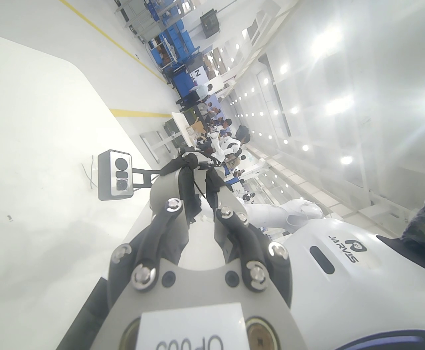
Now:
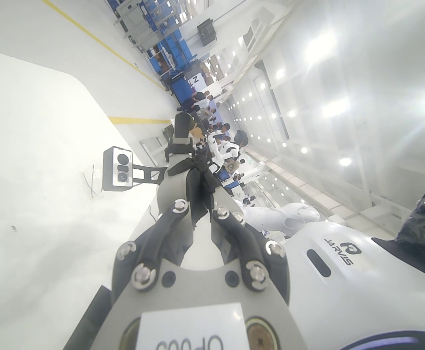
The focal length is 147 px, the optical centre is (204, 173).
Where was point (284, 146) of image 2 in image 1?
[285, 143]
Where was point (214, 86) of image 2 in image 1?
[216, 80]
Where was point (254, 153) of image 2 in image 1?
[255, 150]
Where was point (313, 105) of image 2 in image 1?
[316, 102]
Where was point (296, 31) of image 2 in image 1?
[302, 25]
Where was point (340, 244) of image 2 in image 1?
[344, 241]
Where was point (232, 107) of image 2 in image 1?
[234, 103]
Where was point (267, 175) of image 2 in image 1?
[267, 172]
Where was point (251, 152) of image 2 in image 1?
[252, 149]
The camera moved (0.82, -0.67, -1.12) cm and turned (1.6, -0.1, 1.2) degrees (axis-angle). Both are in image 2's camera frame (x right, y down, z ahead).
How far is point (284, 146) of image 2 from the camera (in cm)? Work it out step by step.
In image 1: (285, 143)
Lens distortion: small
Corrected for the turn = (285, 143) rotated by (-1.6, 0.1, -1.2) degrees = (284, 146)
Shift in x = 284 - 284 = 0 px, too small to triangulate
Estimated depth ≈ 605.5 cm
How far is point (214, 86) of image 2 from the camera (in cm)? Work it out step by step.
In image 1: (216, 80)
Lens distortion: small
Corrected for the turn = (216, 80) rotated by (-1.6, 0.1, -1.2) degrees = (214, 85)
Shift in y = 85 - 86 = -1 px, too small to triangulate
Estimated depth ≈ 650.8 cm
